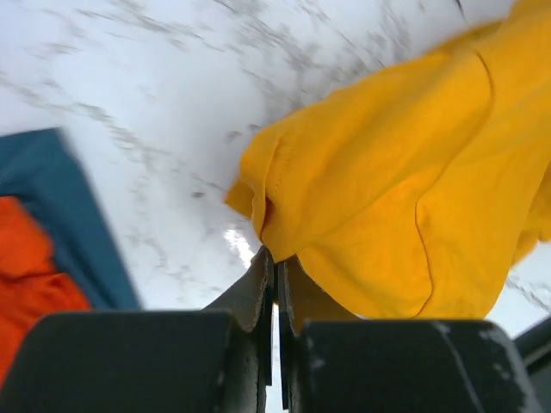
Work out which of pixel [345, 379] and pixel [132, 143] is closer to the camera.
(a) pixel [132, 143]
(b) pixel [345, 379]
b
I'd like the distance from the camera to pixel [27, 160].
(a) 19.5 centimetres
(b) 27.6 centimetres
b
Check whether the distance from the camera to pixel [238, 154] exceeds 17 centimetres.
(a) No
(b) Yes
b
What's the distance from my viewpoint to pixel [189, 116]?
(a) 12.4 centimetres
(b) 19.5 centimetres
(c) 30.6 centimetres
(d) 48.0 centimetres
c
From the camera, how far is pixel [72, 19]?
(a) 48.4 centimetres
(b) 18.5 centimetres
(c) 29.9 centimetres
c
